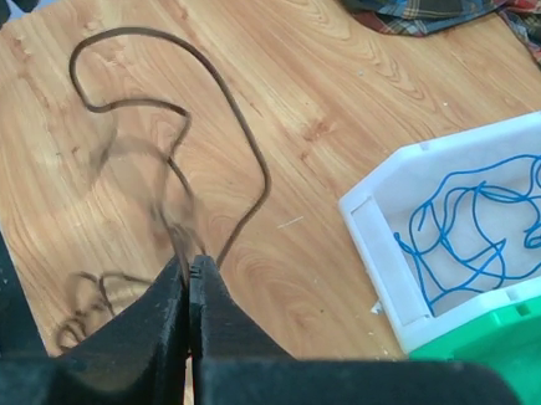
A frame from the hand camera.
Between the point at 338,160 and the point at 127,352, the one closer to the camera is the point at 127,352.
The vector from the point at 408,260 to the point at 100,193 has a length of 10.2 inches.
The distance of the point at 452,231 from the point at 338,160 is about 4.2 inches.
